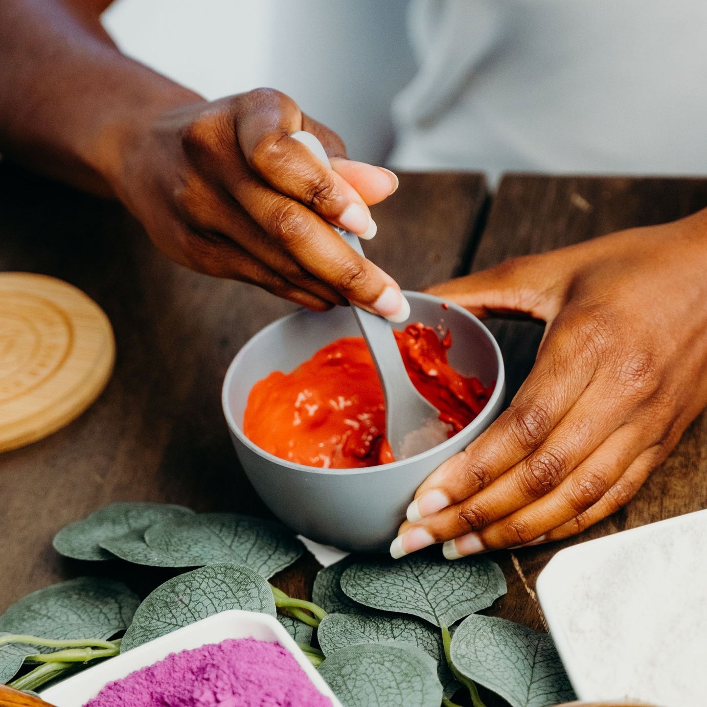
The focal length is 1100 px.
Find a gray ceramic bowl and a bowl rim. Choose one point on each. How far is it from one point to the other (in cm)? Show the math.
Gray ceramic bowl: at (351, 489), depth: about 37.5 cm
Bowl rim: at (376, 468), depth: about 37.1 cm
Gap across the image: about 1.1 cm
Depth gap = 37.5 - 37.1 = 0.4 cm
Total distance = sqrt(gap across the image^2 + depth gap^2) = sqrt(1.1^2 + 0.4^2) = 1.2 cm
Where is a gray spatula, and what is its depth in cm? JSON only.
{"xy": [388, 362], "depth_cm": 41.9}
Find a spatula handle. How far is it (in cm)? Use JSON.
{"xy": [363, 317], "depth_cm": 41.4}
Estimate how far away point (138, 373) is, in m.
0.524
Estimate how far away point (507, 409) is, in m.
0.395
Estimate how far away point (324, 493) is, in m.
0.377
